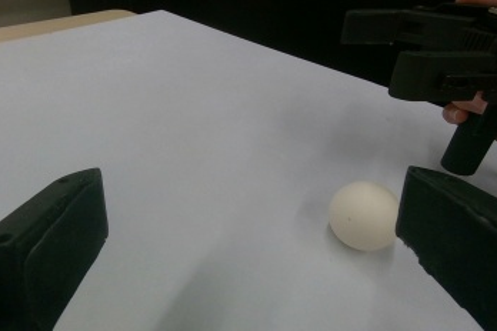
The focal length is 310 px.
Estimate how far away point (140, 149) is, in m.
0.236
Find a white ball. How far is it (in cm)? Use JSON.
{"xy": [363, 206], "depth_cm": 17.0}
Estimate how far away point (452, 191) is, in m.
0.073
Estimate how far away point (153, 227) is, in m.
0.183
